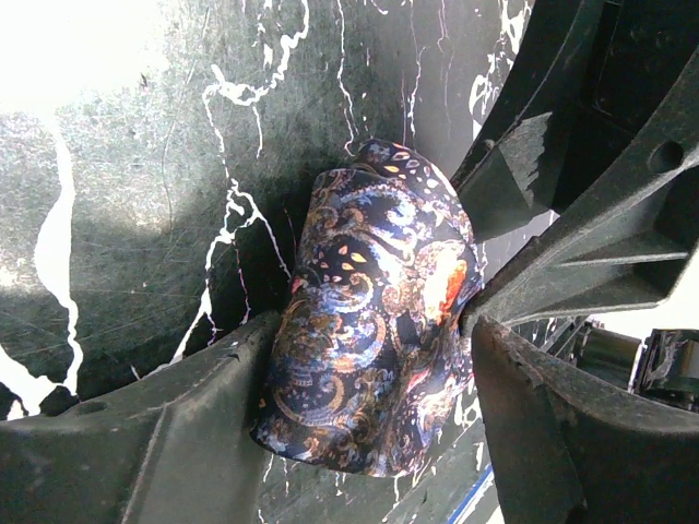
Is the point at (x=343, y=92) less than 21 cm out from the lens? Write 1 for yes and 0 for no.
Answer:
1
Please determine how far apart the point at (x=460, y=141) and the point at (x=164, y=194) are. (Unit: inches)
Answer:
Approx. 5.9 in.
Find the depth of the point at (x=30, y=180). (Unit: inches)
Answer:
Approx. 3.8 in.
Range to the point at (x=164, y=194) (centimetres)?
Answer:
Approx. 11.7 cm.
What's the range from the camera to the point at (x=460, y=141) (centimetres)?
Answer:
Approx. 22.3 cm.
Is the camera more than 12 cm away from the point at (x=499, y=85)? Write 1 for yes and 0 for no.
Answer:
1
